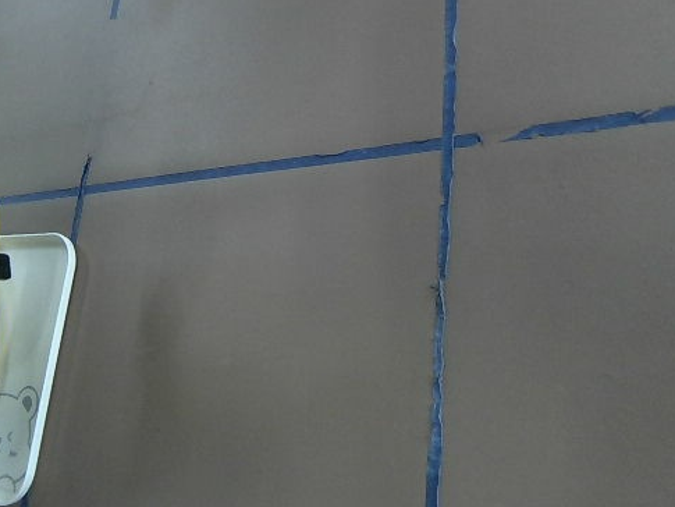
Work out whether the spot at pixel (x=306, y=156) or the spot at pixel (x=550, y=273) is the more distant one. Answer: Between the spot at pixel (x=550, y=273) and the spot at pixel (x=306, y=156), the one that lies farther from the camera is the spot at pixel (x=306, y=156).
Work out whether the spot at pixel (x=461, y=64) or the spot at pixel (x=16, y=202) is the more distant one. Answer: Between the spot at pixel (x=16, y=202) and the spot at pixel (x=461, y=64), the one that lies farther from the camera is the spot at pixel (x=16, y=202).
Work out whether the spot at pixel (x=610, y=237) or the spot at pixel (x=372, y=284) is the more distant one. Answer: Between the spot at pixel (x=372, y=284) and the spot at pixel (x=610, y=237), the one that lies farther from the camera is the spot at pixel (x=372, y=284).
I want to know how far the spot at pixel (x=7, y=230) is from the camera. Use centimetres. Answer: The camera sees the spot at pixel (x=7, y=230) at a depth of 71.6 centimetres.
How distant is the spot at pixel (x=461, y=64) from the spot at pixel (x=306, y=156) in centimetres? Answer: The Euclidean distance from the spot at pixel (x=306, y=156) to the spot at pixel (x=461, y=64) measures 14.4 centimetres.
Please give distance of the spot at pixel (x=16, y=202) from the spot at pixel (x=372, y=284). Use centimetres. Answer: The distance from the spot at pixel (x=16, y=202) to the spot at pixel (x=372, y=284) is 46.8 centimetres.
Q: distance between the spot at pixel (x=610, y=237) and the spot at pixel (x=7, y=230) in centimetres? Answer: From the spot at pixel (x=610, y=237) to the spot at pixel (x=7, y=230) it is 62.5 centimetres.
